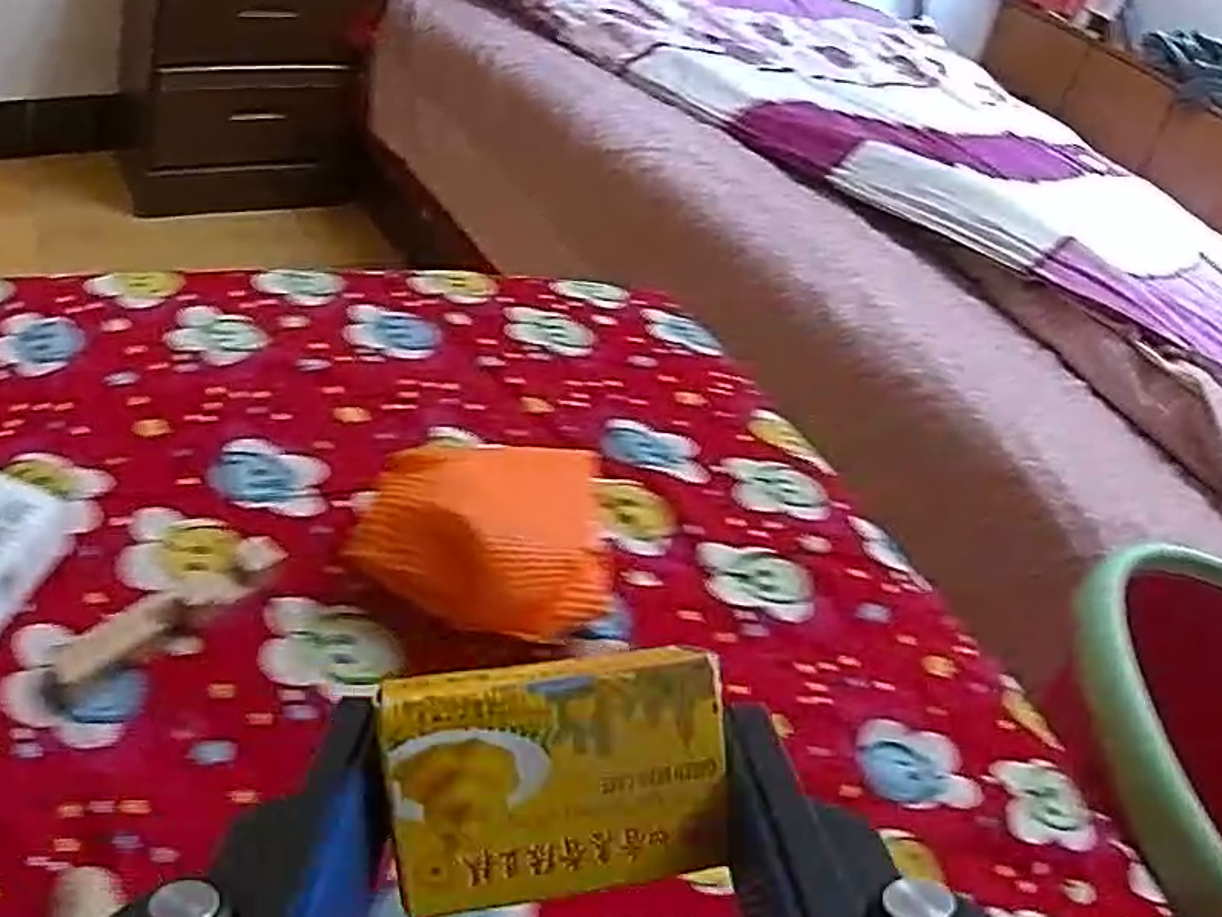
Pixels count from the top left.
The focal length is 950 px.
Prompt: Which of the orange bag near (485, 538) or the yellow packet near (545, 781) could be photographed in full against the smaller backdrop?
Response: The yellow packet.

Prompt: Should I tell someone to clear more table space for the orange bag near (485, 538) than for the yellow packet near (545, 781)?
Response: Yes.

